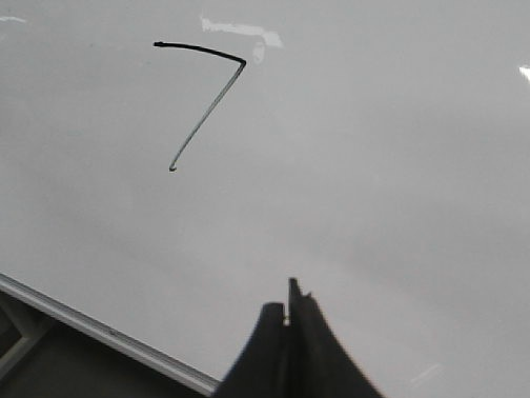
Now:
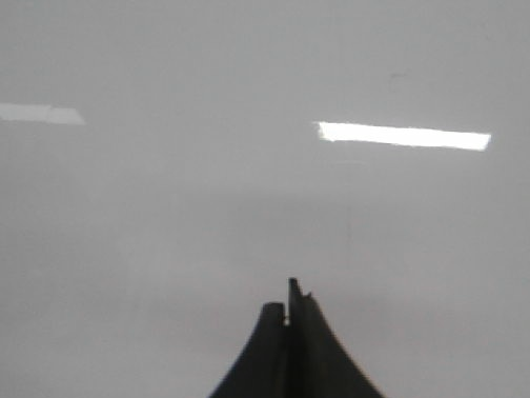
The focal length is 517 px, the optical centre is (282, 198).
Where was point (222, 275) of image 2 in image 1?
[442, 328]
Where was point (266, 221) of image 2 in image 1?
[498, 293]
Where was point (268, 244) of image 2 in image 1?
[495, 314]
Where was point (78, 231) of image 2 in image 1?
[317, 255]
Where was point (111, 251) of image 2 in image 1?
[344, 280]
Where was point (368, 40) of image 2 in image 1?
out of view
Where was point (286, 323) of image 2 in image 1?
on the gripper
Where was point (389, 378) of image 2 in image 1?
out of view
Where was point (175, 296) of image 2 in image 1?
[393, 333]
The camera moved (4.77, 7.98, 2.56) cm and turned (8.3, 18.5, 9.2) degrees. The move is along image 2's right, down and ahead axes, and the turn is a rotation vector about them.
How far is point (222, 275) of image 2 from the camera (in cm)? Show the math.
Same point in image 1: (442, 328)
Lens distortion: small
With the camera's turn undone = (442, 328) rotated by (-8.3, -18.5, -9.2) degrees = (298, 388)
Parallax in y = 388 - 275 = 113 px
Pixels from centre = 388 - 198 = 190 px
Depth = (focal length * move down - pixels from centre * move ahead) / parallax = (517 * 7.98 - 190 * 2.56) / 113 = (4125.66 - 486.4) / 113 = 3639.26 / 113 = 32.2 cm
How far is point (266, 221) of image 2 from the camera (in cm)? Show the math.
Same point in image 1: (498, 293)
Lens distortion: small
With the camera's turn undone = (498, 293) rotated by (-8.3, -18.5, -9.2) degrees = (341, 341)
Parallax in y = 341 - 221 = 120 px
Pixels from centre = 341 - 198 = 143 px
Depth = (focal length * move down - pixels from centre * move ahead) / parallax = (517 * 7.98 - 143 * 2.56) / 120 = (4125.66 - 366.08) / 120 = 3759.58 / 120 = 31.3 cm
